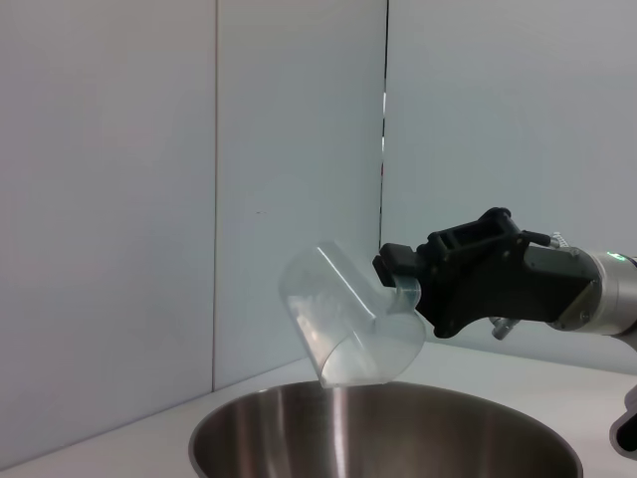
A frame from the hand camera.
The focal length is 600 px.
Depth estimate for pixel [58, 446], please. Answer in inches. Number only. 21.2
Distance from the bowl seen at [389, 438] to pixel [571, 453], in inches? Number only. 5.5
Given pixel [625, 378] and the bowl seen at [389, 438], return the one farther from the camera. pixel [625, 378]
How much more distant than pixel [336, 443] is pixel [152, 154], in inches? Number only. 6.2
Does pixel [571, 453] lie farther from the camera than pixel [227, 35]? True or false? false
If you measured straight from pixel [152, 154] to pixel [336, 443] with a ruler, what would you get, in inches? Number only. 13.1
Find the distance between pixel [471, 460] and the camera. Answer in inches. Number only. 16.6
